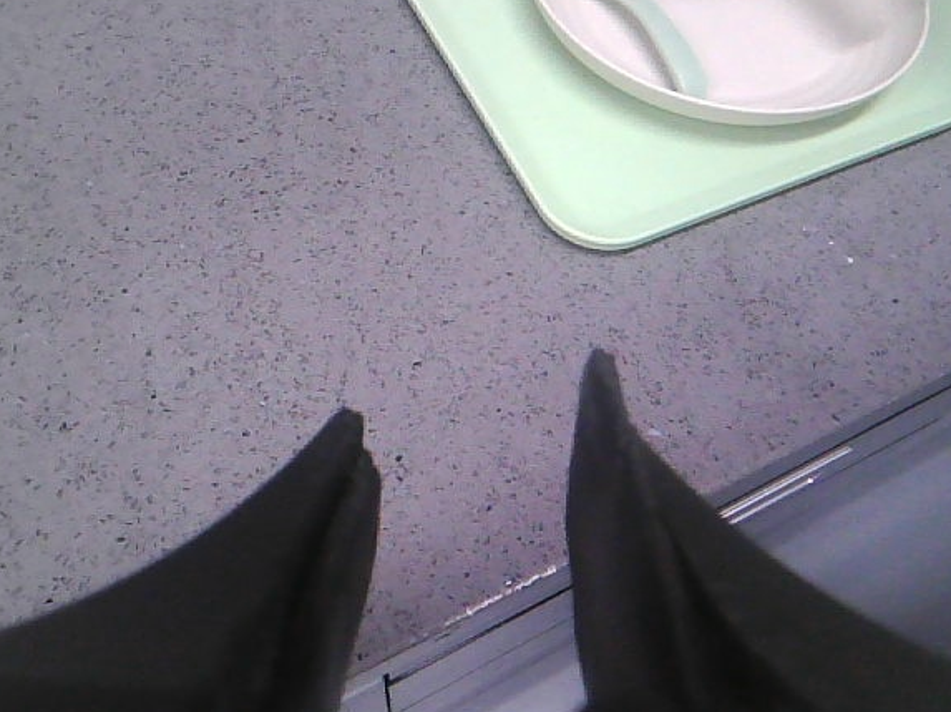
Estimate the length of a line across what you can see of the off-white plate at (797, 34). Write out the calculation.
True size ~ 20.5 cm
Opposite edges: (550, 24), (926, 24)
Size in pixels = 926 - 550 = 376 px
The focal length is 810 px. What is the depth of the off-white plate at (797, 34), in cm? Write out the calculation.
Distance from the camera = focal length * true size / size in pixels = 810 * 20.5 / 376 = 44.2 cm
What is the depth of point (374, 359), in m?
0.34
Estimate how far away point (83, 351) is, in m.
0.33
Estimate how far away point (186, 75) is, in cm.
41.7
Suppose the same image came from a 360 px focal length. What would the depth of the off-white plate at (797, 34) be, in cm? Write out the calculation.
Distance from the camera = focal length * true size / size in pixels = 360 * 20.5 / 376 = 19.6 cm
